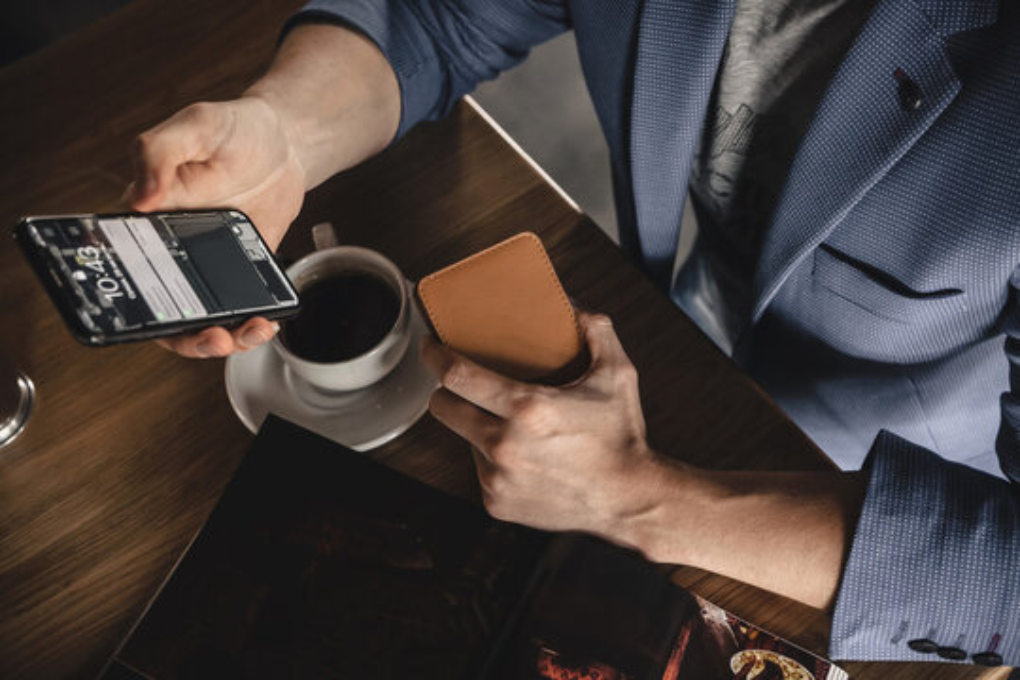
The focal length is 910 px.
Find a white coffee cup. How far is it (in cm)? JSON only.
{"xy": [371, 357], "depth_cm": 50.6}
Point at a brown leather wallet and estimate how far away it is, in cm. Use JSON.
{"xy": [507, 310], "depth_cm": 49.7}
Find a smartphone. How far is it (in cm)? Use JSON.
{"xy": [155, 271], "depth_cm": 49.3}
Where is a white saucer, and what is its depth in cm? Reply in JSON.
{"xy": [331, 408], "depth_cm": 55.0}
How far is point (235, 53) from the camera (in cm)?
68.4
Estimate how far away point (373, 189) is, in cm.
63.2
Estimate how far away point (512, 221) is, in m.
0.616
